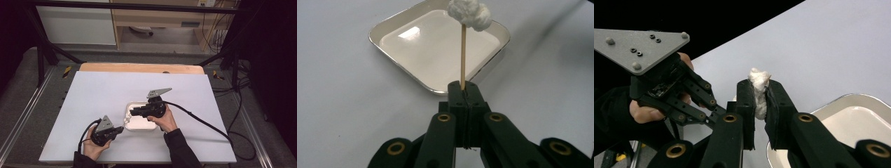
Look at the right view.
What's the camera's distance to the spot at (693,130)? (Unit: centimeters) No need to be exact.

30 centimetres

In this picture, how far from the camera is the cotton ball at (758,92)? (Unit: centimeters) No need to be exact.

10 centimetres

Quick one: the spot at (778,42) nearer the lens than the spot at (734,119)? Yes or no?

No

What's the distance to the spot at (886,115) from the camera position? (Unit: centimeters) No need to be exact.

18 centimetres

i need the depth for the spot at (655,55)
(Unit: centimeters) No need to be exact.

14 centimetres

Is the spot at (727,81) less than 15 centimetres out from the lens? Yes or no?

No

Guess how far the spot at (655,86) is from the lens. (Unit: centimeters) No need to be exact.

17 centimetres

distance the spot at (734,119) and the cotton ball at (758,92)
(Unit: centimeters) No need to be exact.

3 centimetres

